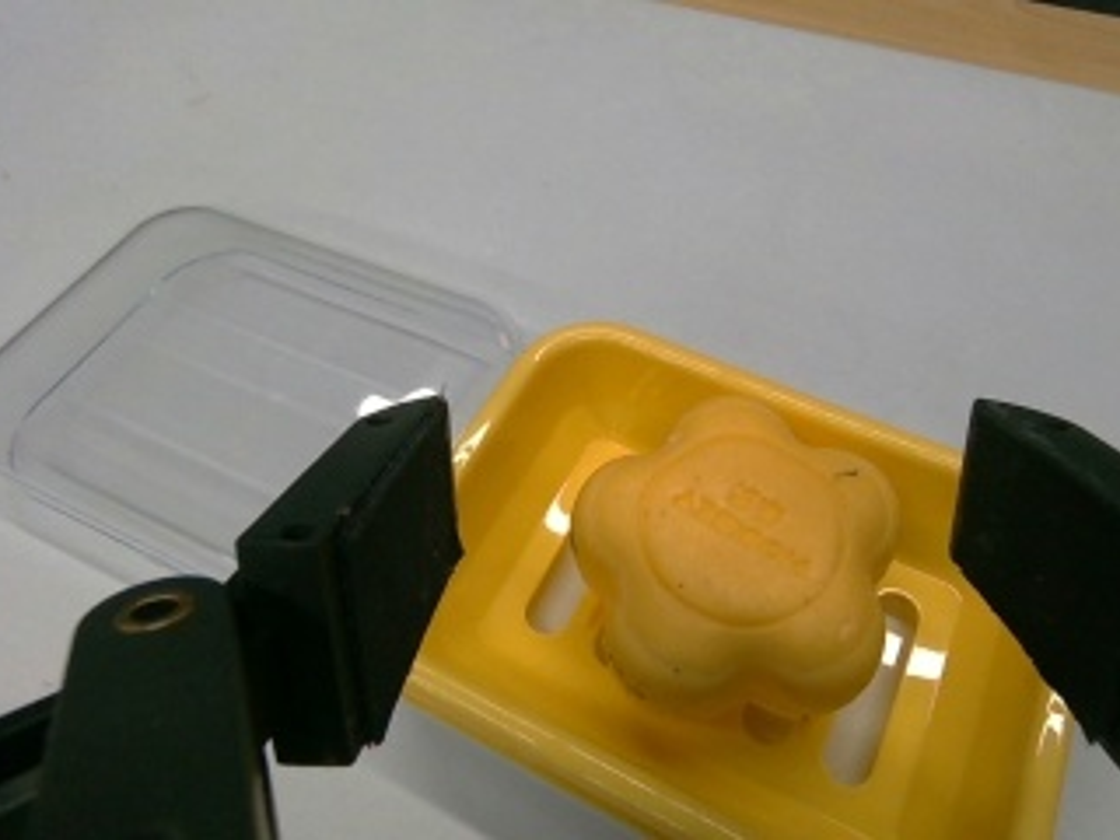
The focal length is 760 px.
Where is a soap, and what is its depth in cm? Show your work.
Location: (733, 547)
Edges: (569, 532), (880, 578)
Size in the image = sqrt((880 - 569)**2 + (578 - 532)**2) = 314 px
Actual size ~ 5.9 cm
Distance from the camera = focal length * actual size / size in the image = 760 * 5.9 / 314 = 14.3 cm
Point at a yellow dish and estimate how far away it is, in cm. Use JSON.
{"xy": [600, 372], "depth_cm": 18.3}
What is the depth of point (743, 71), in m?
0.293
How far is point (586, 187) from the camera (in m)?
0.259
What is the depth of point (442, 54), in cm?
30.3
